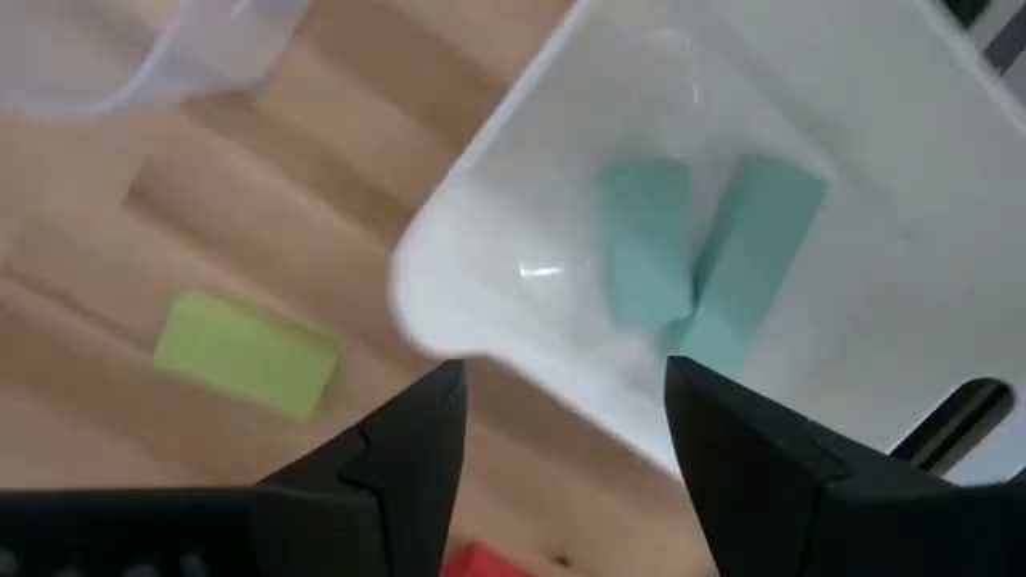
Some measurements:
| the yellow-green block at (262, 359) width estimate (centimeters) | 3.4 |
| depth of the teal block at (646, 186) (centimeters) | 19.4 |
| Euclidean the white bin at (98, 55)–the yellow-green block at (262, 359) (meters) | 0.119 |
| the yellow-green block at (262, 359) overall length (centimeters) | 6.1 |
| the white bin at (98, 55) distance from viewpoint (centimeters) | 17.7 |
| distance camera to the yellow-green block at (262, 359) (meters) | 0.197 |
